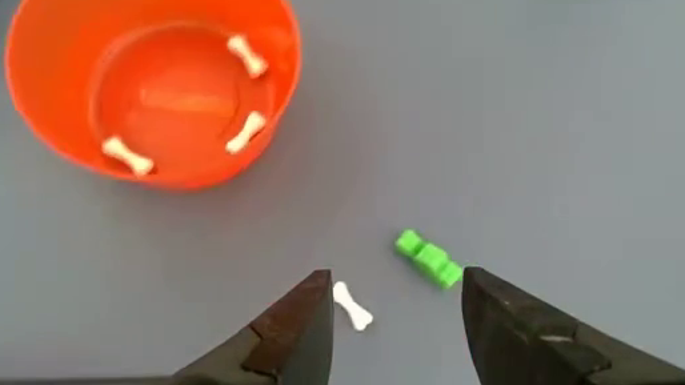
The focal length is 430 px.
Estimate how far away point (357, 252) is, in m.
0.22
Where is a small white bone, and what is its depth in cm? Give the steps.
Pixel: (239, 44)
Edge pixels: (231, 37), (262, 73)
Apparent size = √((262 − 231)² + (73 − 37)²) = 48 px
True size ≈ 2.6 cm
Distance = focal length × true size ÷ apparent size = 430 × 2.6 ÷ 48 = 23.3 cm
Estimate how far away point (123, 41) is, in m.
0.22
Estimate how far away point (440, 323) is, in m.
0.21
